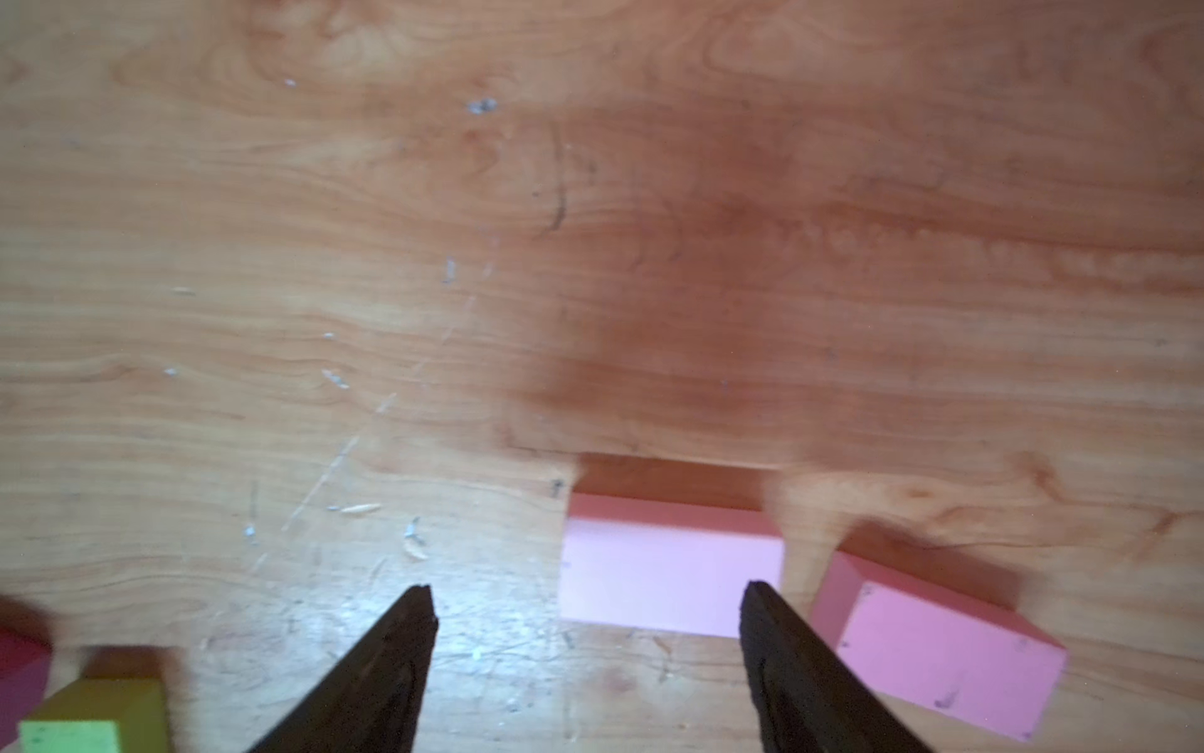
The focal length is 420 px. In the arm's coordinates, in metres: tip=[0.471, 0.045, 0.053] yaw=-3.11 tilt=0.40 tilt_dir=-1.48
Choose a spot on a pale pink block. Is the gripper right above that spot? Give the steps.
Pale pink block: at (658, 563)
Where the gripper would land: (595, 563)
Offset right in the picture ≈ 0.017 m
Offset up in the picture ≈ 0.000 m
Picture right, in the arm's axes = (cos(yaw), sin(yaw)) = (cos(-3.11), sin(-3.11)) = (-1.000, -0.032)
Picture up, in the arm's axes = (-sin(yaw), cos(yaw)) = (0.032, -1.000)
Move = offset right · picture right + offset up · picture up = 0.017 · (-1.000, -0.032) + 0.000 · (0.032, -1.000) = (-0.017, -0.001) m
New position = tip + move = (0.471, 0.045) + (-0.017, -0.001) = (0.454, 0.044) m
Distance to move = √((-0.017)² + (-0.001)²) = 0.017 m
Lined up (within 0.02 m)? 0.017 < 0.02, so yes
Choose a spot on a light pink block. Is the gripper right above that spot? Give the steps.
Light pink block: at (934, 647)
Where the gripper would land: (595, 563)
Offset right in the picture ≈ 0.091 m
Offset up in the picture ≈ -0.020 m
Picture right, in the arm's axes = (cos(yaw), sin(yaw)) = (cos(-3.11), sin(-3.11)) = (-1.000, -0.032)
Picture up, in the arm's axes = (-sin(yaw), cos(yaw)) = (0.032, -1.000)
Move = offset right · picture right + offset up · picture up = 0.091 · (-1.000, -0.032) + (-0.020) · (0.032, -1.000) = (-0.092, 0.017) m
New position = tip + move = (0.471, 0.045) + (-0.092, 0.017) = (0.379, 0.062) m
Distance to move = √((-0.092)² + 0.017²) = 0.094 m
Lined up (within 0.02 m)? 0.094 ≥ 0.02, so no
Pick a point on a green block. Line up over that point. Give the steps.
Green block: at (102, 715)
Where the gripper would land: (595, 563)
Offset right in the picture ≈ -0.150 m
Offset up in the picture ≈ -0.049 m
Picture right, in the arm's axes = (cos(yaw), sin(yaw)) = (cos(-3.11), sin(-3.11)) = (-1.000, -0.032)
Picture up, in the arm's axes = (-sin(yaw), cos(yaw)) = (0.032, -1.000)
Move = offset right · picture right + offset up · picture up = -0.150 · (-1.000, -0.032) + (-0.049) · (0.032, -1.000) = (0.148, 0.054) m
New position = tip + move = (0.471, 0.045) + (0.148, 0.054) = (0.619, 0.099) m
Distance to move = √(0.148² + 0.054²) = 0.158 m
Lined up already (within 0.02 m)? 0.158 ≥ 0.02, so no
